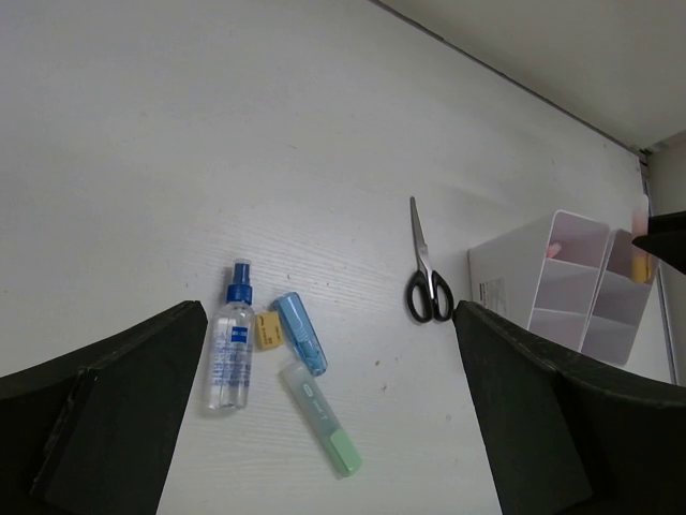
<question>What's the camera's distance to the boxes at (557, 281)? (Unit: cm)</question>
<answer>50.4 cm</answer>
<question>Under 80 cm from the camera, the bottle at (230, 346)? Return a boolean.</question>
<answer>true</answer>
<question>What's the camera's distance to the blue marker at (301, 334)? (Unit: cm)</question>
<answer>40.0 cm</answer>
